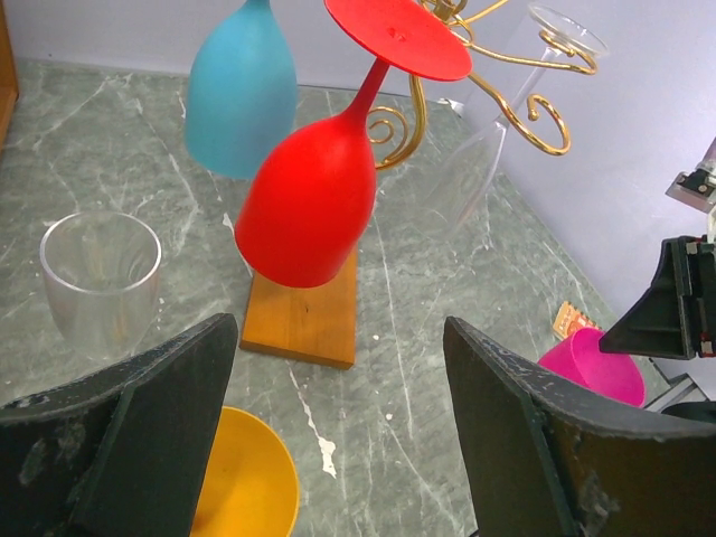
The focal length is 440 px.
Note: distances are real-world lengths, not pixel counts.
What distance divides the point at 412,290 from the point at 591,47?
345 mm

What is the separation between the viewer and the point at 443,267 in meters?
0.64

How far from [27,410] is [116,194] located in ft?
1.61

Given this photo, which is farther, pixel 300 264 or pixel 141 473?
pixel 300 264

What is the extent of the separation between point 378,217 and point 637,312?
0.36m

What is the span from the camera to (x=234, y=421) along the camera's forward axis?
0.25 metres

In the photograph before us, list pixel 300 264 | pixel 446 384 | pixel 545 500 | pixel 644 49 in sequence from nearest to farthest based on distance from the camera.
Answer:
pixel 545 500 < pixel 300 264 < pixel 446 384 < pixel 644 49

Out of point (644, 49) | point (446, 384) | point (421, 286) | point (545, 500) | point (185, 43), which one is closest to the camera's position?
point (545, 500)

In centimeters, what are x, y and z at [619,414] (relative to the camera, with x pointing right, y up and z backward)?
(4.4, -2.4, -7.3)

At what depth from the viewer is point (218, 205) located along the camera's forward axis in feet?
1.78

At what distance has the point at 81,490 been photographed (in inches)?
2.74

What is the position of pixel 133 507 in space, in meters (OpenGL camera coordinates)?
(-0.043, -0.046, -0.084)

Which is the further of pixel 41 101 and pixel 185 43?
pixel 185 43

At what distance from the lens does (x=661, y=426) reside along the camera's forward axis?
0.07 m

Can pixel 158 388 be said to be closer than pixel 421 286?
Yes

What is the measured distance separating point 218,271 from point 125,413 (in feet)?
1.39

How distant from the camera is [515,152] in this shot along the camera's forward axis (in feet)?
3.07

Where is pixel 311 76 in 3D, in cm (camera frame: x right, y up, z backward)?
(-8.3, 35.7, -79.8)

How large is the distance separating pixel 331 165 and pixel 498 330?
0.45 metres

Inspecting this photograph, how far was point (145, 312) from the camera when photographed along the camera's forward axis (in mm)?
250

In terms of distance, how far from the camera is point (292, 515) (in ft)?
0.74

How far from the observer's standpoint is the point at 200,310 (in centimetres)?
44.9

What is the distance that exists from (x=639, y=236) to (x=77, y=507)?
883 mm
